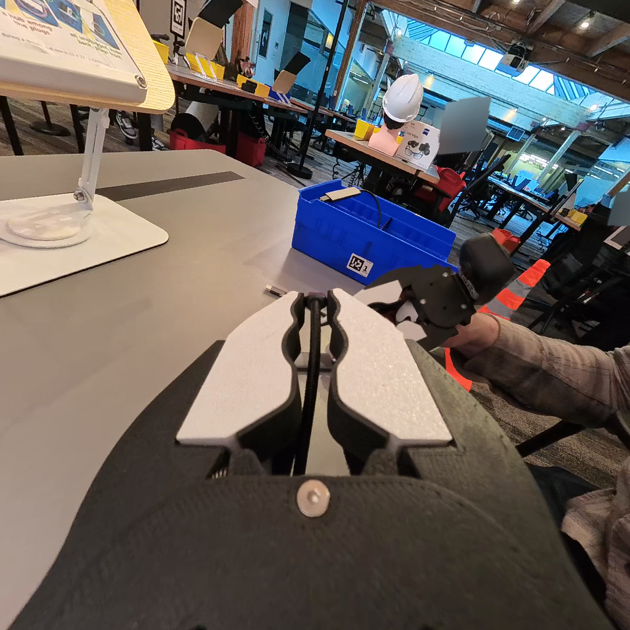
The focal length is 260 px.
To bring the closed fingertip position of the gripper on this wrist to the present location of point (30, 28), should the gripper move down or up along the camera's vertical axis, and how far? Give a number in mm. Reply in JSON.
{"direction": "up", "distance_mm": 231}

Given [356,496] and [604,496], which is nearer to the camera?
[356,496]

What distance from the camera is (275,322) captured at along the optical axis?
4.03 inches

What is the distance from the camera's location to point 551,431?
61.8cm

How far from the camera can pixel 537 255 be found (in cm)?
444.3

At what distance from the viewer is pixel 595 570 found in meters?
0.243

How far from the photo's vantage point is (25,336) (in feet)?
0.734

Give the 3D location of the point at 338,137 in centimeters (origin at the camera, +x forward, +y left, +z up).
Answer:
(164.3, -14.6, 110.0)

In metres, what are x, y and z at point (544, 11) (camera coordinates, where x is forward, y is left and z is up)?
(4.314, -3.746, 4.951)

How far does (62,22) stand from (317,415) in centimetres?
43.7

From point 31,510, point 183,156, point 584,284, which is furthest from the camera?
point 584,284

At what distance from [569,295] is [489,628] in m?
2.367

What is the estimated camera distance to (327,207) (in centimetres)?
42.1

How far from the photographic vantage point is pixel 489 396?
1.467 m

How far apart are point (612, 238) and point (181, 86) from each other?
9.782 feet

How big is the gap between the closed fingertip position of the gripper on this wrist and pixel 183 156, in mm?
754

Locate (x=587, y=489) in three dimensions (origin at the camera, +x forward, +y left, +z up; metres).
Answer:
(0.306, -0.315, -0.202)

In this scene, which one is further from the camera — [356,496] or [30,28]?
[30,28]

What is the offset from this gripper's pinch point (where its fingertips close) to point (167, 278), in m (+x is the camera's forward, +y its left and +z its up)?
(0.188, 0.185, 0.035)

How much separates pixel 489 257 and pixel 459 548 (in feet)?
0.731

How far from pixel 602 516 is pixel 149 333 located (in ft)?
1.607

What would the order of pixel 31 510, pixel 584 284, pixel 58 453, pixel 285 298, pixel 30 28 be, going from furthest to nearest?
pixel 584 284 > pixel 30 28 > pixel 58 453 > pixel 31 510 > pixel 285 298

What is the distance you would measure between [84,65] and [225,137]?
10.681 ft

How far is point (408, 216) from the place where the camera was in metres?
0.558

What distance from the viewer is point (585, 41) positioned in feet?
15.850

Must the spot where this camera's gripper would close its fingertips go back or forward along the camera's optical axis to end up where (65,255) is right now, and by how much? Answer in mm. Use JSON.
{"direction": "forward", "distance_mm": 158}

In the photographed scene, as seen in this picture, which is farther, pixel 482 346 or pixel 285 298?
pixel 482 346
